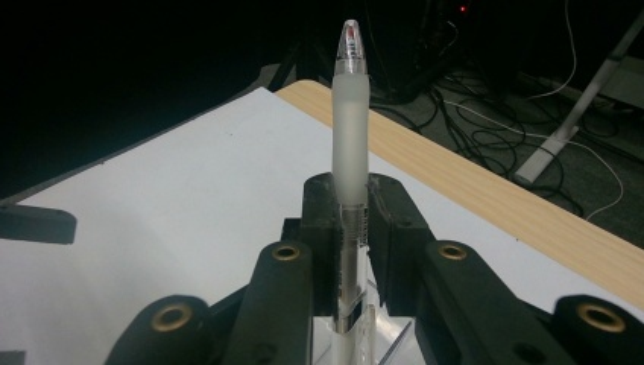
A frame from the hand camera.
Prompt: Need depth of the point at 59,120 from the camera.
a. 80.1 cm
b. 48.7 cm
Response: b

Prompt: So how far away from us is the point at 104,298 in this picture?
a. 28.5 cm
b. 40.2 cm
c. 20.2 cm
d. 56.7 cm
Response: a

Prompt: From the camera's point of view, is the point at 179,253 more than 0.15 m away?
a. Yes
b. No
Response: a

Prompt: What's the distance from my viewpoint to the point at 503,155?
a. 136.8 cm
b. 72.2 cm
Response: a

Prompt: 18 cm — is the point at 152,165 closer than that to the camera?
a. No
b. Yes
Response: a

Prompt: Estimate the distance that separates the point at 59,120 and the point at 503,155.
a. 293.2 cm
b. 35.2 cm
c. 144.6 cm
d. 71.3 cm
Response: c

